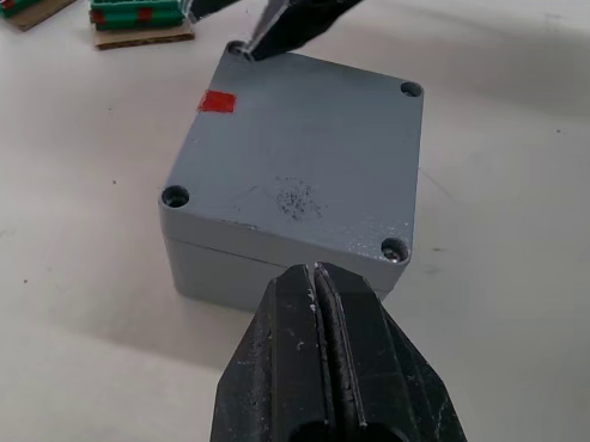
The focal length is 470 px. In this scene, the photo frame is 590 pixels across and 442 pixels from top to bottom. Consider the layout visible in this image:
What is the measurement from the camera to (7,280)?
0.169 meters

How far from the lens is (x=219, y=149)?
0.141 m

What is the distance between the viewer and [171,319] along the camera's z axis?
0.169 meters

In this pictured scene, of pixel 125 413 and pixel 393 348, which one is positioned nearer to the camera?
pixel 393 348

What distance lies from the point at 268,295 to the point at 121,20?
21.4 cm

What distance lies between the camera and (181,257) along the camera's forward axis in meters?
0.148

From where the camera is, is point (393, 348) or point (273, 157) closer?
point (393, 348)

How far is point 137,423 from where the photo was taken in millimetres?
150

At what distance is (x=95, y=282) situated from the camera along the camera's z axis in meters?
0.173

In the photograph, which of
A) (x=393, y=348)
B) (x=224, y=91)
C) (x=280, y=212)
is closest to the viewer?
(x=393, y=348)

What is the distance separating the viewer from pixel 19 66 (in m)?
0.231

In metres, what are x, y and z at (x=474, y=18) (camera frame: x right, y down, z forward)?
(0.113, -0.128, 0.307)

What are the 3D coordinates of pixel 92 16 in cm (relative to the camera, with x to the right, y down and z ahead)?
(-10.2, -10.3, 23.4)

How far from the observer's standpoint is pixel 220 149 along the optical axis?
0.463ft

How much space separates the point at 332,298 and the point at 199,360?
101 millimetres

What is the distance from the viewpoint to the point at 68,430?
0.478 ft

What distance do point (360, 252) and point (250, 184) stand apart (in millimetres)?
37

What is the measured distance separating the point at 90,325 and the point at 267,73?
0.358ft

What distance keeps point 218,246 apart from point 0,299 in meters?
0.092

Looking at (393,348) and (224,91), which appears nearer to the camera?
(393,348)

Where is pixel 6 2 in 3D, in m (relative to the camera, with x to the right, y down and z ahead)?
(-0.146, -0.110, 0.232)

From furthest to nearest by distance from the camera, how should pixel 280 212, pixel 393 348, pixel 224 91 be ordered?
pixel 224 91
pixel 280 212
pixel 393 348

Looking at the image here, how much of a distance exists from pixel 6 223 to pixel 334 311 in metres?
0.163
